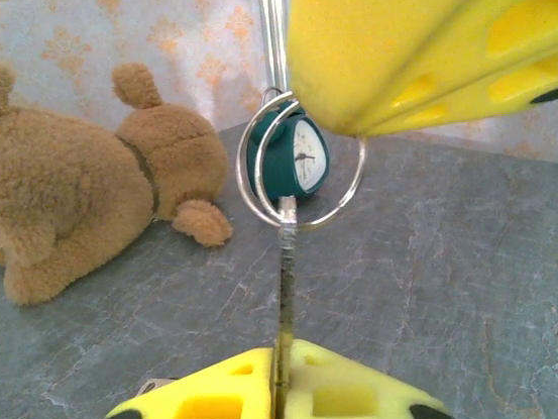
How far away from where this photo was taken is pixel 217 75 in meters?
0.656

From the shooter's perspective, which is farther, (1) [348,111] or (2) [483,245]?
(2) [483,245]

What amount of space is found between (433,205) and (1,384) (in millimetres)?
367

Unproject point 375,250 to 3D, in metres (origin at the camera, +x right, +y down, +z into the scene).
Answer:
(0.080, 0.034, 0.326)

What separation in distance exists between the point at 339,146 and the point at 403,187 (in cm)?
15.1

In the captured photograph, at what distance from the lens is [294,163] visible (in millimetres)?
374

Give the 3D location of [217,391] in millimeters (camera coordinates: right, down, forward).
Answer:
(-11, 33, 71)

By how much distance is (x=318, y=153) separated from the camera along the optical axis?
1.406 ft

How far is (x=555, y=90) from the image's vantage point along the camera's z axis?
62 mm

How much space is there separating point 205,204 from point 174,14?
0.360 metres

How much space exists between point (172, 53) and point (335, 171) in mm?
310

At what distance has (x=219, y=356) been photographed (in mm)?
242

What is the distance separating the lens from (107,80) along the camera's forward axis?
52.8cm

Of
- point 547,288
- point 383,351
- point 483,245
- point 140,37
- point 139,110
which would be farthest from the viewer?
point 140,37

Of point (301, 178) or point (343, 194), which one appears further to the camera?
point (343, 194)

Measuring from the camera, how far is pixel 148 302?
0.295m

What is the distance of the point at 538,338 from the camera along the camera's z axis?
0.231 meters
